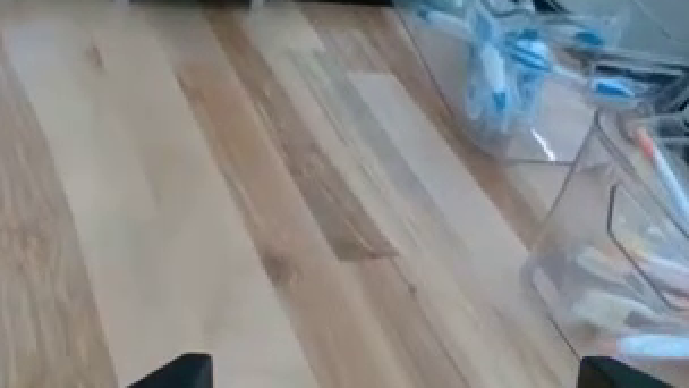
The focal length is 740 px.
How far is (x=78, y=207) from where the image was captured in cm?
37.2

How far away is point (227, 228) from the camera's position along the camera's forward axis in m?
0.396

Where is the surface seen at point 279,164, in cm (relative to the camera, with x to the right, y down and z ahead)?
(-4.0, -1.7, 45.2)

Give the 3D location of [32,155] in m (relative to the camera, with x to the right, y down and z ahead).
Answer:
(-0.167, -0.020, 0.392)

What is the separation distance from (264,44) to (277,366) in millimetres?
296

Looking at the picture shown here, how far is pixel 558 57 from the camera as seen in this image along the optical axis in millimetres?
591

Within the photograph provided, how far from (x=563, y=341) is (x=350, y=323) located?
0.126m

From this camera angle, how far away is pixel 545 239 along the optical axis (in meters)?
0.446

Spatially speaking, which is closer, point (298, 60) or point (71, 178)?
point (71, 178)

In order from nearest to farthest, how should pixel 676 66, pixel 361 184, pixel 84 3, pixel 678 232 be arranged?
1. pixel 678 232
2. pixel 361 184
3. pixel 84 3
4. pixel 676 66

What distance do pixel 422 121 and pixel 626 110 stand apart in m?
0.147

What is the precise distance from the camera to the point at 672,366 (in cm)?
41.3

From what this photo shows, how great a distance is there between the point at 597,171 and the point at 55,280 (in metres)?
0.286

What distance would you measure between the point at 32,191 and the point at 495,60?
330mm

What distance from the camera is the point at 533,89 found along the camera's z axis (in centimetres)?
54.1

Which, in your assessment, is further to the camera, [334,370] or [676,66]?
[676,66]

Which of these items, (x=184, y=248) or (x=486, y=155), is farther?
(x=486, y=155)

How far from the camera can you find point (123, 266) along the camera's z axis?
352 mm

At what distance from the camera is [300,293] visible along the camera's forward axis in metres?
0.373

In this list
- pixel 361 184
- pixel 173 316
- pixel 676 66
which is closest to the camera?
pixel 173 316

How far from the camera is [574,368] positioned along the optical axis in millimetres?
392

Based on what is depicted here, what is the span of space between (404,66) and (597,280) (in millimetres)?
248

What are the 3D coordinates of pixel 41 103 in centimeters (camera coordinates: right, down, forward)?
(-17.6, -5.2, 42.8)
